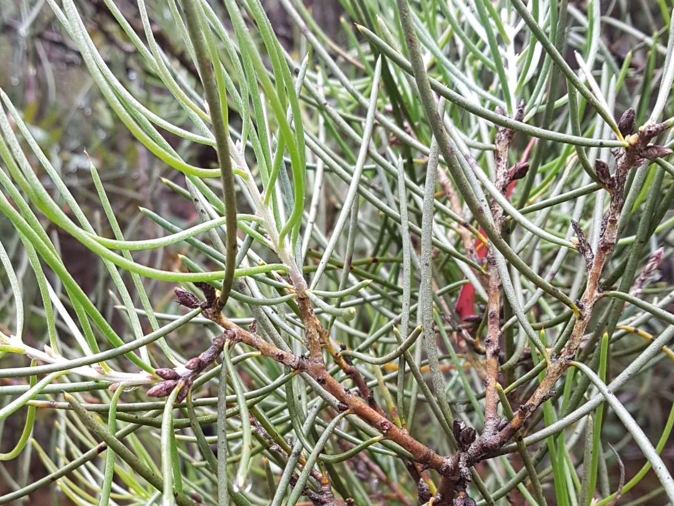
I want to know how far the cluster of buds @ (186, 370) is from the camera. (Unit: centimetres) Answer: It's 20.3 cm away.
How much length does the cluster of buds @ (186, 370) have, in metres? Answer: Roughly 0.022 m.
